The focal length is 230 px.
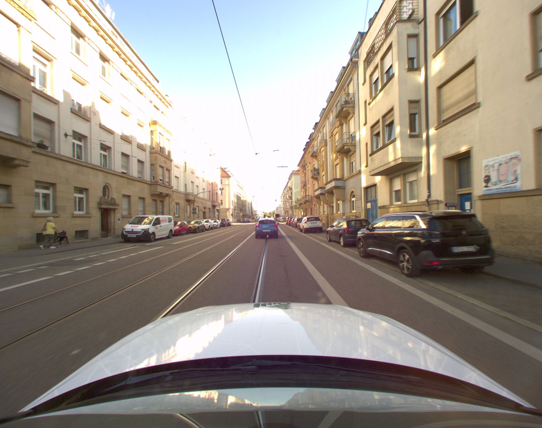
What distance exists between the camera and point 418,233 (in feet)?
18.2

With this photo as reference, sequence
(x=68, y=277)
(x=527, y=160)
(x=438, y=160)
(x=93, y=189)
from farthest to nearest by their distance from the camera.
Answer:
(x=93, y=189)
(x=438, y=160)
(x=527, y=160)
(x=68, y=277)

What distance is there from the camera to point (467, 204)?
9397mm

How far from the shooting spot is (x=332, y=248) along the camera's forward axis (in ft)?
36.2

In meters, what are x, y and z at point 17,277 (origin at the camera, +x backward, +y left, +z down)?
(-6.60, 7.39, 1.82)

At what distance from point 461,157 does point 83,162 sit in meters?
21.2

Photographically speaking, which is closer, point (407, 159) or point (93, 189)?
point (407, 159)

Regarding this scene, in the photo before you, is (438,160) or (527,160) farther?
(438,160)

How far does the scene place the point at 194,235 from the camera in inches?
875

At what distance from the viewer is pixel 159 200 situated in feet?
85.5

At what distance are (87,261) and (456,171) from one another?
1555 centimetres

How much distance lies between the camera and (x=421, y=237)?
17.8ft

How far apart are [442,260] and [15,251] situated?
17427 mm

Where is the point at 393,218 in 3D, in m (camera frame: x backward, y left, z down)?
(-6.98, -3.72, 0.13)

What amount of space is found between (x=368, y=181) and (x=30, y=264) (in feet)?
63.0

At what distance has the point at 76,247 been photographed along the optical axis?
1273 cm

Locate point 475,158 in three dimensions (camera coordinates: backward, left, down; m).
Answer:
(-8.36, -7.39, -1.97)

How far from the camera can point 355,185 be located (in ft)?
66.2

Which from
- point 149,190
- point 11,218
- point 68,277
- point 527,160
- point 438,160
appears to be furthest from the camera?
point 149,190

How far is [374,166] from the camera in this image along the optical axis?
45.8 ft

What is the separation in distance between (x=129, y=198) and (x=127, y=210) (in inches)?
42.7

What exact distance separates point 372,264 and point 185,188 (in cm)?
3122

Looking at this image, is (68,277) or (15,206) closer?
(68,277)
